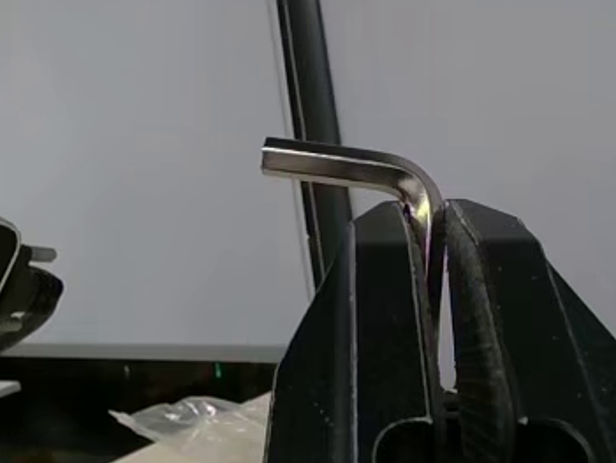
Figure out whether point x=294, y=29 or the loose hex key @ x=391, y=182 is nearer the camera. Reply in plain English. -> Depth-wise, of the loose hex key @ x=391, y=182 and point x=294, y=29, the nearer is the loose hex key @ x=391, y=182.
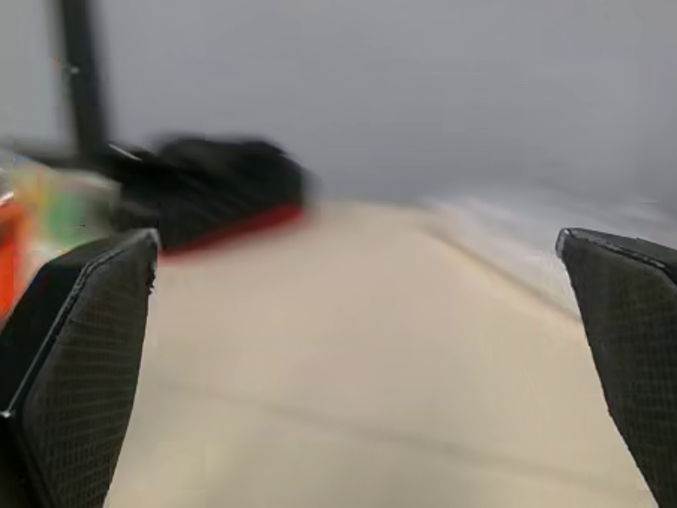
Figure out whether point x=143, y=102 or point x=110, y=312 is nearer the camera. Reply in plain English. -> Depth-wise, of point x=110, y=312 and point x=143, y=102, the nearer is point x=110, y=312.
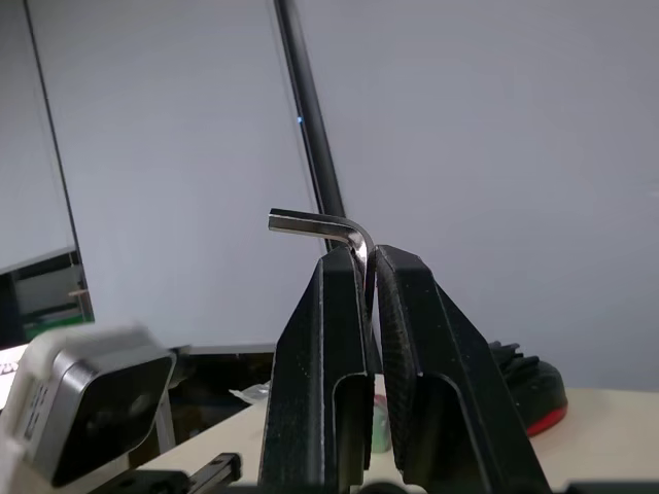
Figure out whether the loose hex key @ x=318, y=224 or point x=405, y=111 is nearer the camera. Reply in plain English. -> Depth-wise, of point x=405, y=111 and the loose hex key @ x=318, y=224, the nearer is the loose hex key @ x=318, y=224.
